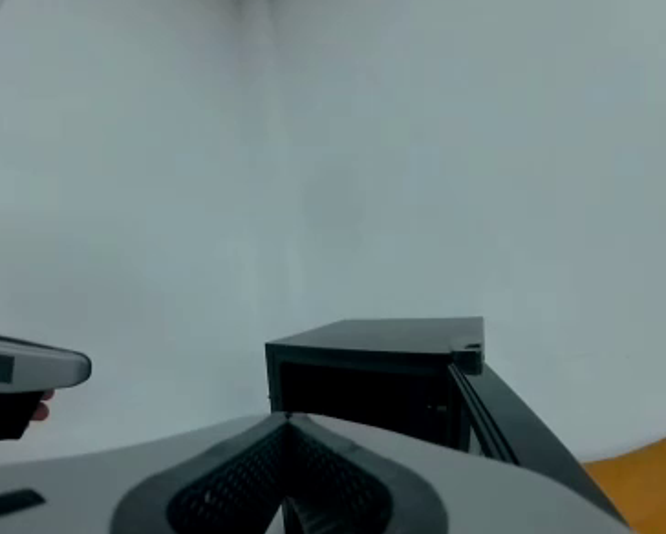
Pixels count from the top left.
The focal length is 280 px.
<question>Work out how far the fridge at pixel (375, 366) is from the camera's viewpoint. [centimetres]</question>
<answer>about 41.9 centimetres</answer>
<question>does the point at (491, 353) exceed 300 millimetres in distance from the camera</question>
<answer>yes</answer>
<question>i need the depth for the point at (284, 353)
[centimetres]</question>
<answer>about 50.4 centimetres</answer>
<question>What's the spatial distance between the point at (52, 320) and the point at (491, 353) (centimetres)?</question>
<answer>about 100.9 centimetres</answer>
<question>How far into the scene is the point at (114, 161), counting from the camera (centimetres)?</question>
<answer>about 56.7 centimetres</answer>
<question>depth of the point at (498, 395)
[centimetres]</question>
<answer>about 21.4 centimetres</answer>
